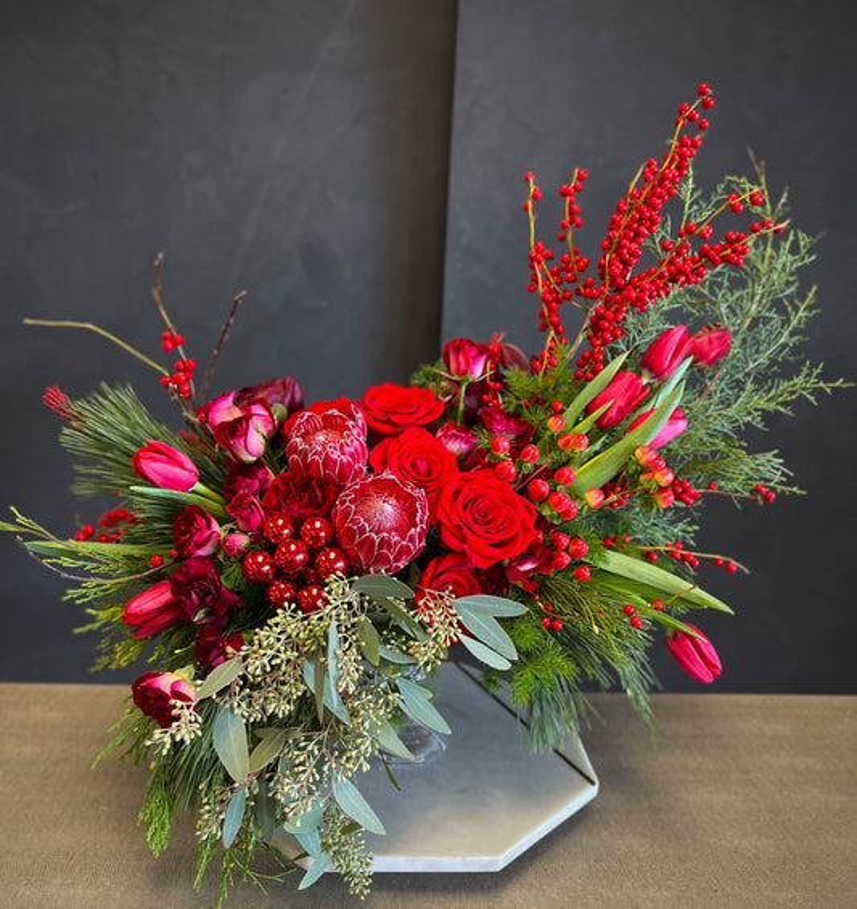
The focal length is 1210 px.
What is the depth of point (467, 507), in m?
0.847
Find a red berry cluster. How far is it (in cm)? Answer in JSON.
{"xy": [296, 562], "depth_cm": 82.2}
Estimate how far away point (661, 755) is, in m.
1.045
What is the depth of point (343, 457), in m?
0.855
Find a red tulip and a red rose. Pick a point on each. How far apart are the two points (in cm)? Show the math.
Red tulip: at (166, 467), depth ≈ 84.4 cm
Red rose: at (484, 518), depth ≈ 84.0 cm
Gap across the image ≈ 22.5 cm
Depth gap = 84.4 − 84.0 = 0.4 cm
Distance = √(gap across the image² + depth gap²) = √(22.5² + 0.4²) = 22.5 cm
